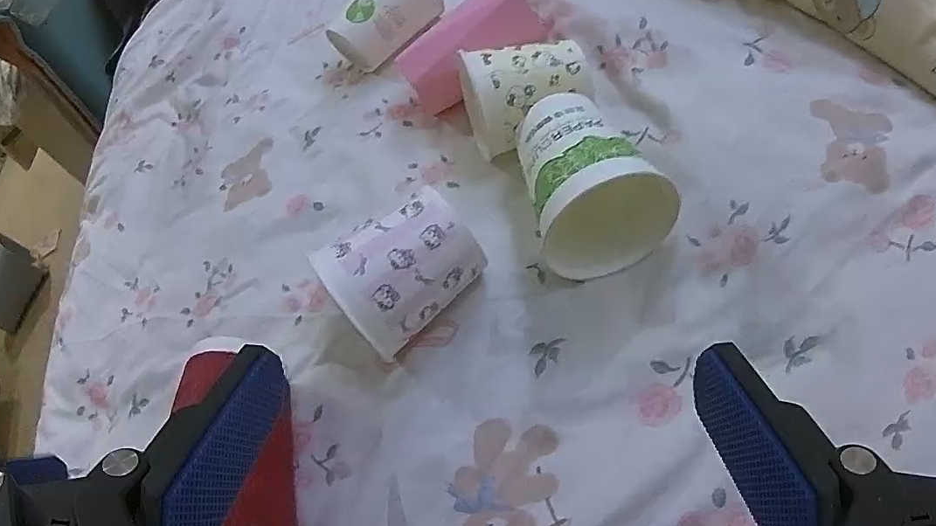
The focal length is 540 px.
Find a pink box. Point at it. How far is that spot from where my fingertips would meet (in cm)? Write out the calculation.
Where the fingertips would meet: at (492, 350), depth ≈ 12.9 cm
Pink box: at (497, 16), depth ≈ 33.6 cm
Ahead = object depth - fingertip depth = 33.6 - 12.9 = 20.7 cm
Right of the fingertips ≈ 0.5 cm
Down from the fingertips ≈ -15.7 cm
Distance = √(ahead² + right² + down²) = √(20.7² + 0.5² + (-15.7)²) = 26.0 cm
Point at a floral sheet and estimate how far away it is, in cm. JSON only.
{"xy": [910, 284], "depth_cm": 20.1}
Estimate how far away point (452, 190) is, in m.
0.327
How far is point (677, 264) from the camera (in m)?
0.260
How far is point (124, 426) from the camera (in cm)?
28.8
